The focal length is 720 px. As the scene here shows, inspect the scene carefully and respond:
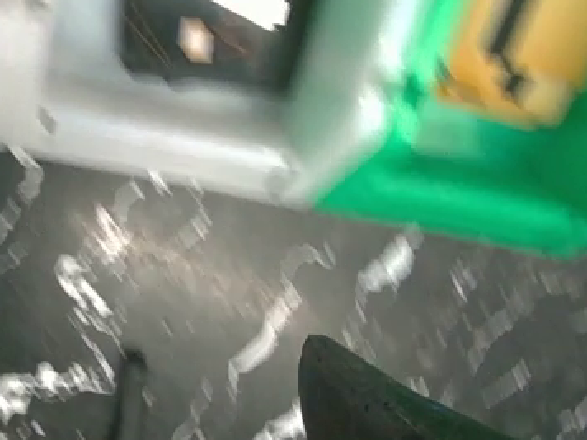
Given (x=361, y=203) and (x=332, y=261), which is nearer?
(x=361, y=203)

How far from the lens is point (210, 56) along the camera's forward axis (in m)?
0.278

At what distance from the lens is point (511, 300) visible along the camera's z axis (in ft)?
1.235

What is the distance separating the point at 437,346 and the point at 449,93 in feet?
0.426

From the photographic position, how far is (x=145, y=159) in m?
0.263

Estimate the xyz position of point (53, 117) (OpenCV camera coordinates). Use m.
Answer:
(-0.084, -0.036, 0.241)

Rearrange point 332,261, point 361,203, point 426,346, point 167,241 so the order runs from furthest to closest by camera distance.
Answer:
1. point 426,346
2. point 332,261
3. point 167,241
4. point 361,203

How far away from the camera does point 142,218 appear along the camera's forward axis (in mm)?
313

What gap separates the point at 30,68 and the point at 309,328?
0.645 feet

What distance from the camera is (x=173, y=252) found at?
0.322m

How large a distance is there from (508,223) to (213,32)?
0.142 metres

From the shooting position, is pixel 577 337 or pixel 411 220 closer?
pixel 411 220

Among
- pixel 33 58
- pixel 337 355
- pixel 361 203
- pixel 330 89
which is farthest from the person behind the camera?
pixel 361 203

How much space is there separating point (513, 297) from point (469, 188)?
0.094 m

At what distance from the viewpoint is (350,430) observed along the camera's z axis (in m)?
0.115

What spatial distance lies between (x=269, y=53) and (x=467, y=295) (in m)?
0.162

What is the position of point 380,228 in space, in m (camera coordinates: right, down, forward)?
(0.038, 0.004, 0.345)

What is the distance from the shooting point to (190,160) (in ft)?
0.875

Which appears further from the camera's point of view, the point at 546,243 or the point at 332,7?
the point at 546,243

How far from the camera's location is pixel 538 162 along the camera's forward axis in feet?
1.123

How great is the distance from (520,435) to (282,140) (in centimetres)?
23.1

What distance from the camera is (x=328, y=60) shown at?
0.875 feet

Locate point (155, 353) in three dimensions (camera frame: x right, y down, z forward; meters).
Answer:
(-0.066, 0.064, 0.337)
